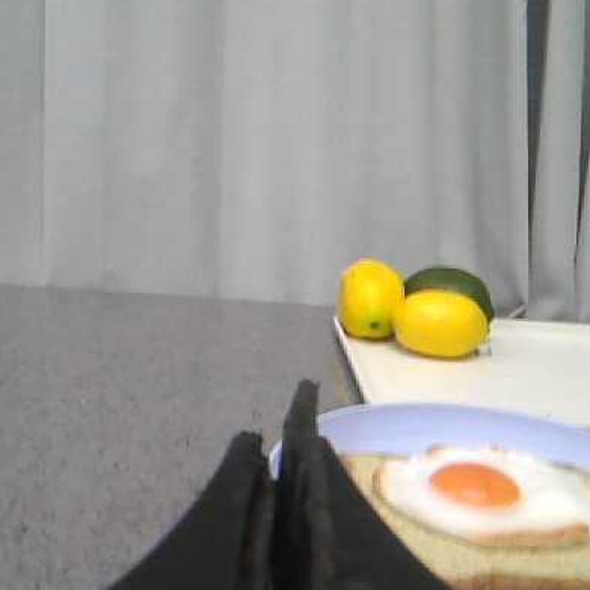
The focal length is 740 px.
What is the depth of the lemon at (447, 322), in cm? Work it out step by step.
Real span: about 7.9 cm
Opposite edges: (394, 322), (488, 322)
Apparent span = 488 - 394 = 94 px
Distance from the camera = focal length * real span / apparent span = 740 * 7.9 / 94 = 62.2 cm
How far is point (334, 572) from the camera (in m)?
0.078
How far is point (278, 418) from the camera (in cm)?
49.4
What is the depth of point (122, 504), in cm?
37.2
